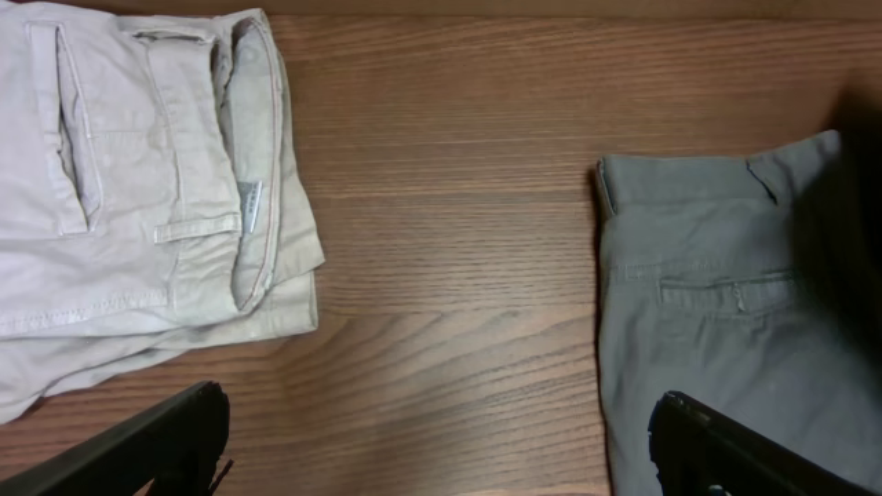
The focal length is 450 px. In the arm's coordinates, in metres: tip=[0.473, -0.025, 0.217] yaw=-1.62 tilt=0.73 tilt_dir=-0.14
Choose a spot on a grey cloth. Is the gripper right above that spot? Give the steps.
Grey cloth: at (724, 331)
Spot straight below the gripper: (413, 383)
Gap right in the image ≈ 0.232 m
Gap up in the image ≈ 0.038 m
Image right, in the arm's axes = (cos(yaw), sin(yaw)) = (cos(-1.62), sin(-1.62)) = (-0.049, -0.999)
Image up, in the arm's axes = (-sin(yaw), cos(yaw)) = (0.999, -0.049)
Move = gap right * image right + gap up * image up = 0.232 * (-0.049, -0.999) + 0.038 * (0.999, -0.049) = (0.027, -0.234) m
New position = tip + move = (0.473, -0.025) + (0.027, -0.234) = (0.500, -0.259) m
Distance to move = sqrt(0.027^2 + (-0.234)^2) = 0.236 m
Lined up (within 0.02 m)? 0.236 >= 0.02, so no
